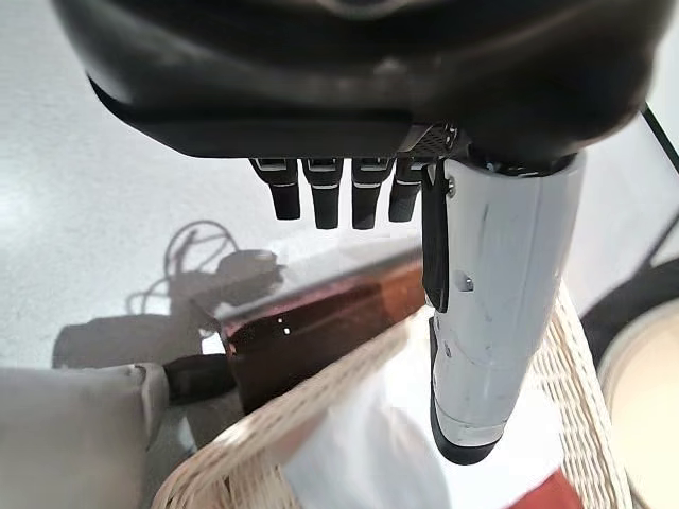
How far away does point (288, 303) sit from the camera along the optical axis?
234mm

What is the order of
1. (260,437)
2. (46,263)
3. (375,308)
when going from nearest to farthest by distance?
(260,437) → (375,308) → (46,263)

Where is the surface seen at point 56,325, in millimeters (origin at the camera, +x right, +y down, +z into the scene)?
(-375, 96, 446)

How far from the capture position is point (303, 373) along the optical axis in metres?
0.22

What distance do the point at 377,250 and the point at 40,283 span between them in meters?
0.50

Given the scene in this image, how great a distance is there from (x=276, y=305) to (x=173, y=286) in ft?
1.13

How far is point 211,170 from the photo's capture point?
1.820 ft

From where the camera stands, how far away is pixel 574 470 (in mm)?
296

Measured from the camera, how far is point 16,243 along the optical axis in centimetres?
44.6

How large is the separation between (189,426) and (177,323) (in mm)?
145

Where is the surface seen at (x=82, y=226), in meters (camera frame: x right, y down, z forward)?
(-0.366, -0.034, 0.477)

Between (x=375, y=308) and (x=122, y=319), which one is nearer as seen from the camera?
(x=375, y=308)

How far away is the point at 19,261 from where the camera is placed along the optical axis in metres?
0.44

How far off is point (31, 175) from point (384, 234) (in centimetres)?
53.9

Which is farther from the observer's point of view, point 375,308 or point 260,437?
point 375,308

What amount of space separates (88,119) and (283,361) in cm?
51.2

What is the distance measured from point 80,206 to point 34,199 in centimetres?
5.2

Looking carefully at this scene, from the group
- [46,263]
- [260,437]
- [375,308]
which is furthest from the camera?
[46,263]

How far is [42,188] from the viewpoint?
468 millimetres

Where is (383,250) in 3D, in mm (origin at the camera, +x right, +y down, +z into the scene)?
(69, 1, 648)

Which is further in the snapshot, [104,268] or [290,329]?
[104,268]

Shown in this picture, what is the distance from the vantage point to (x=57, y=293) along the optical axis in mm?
453

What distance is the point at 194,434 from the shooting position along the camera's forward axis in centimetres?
48.9
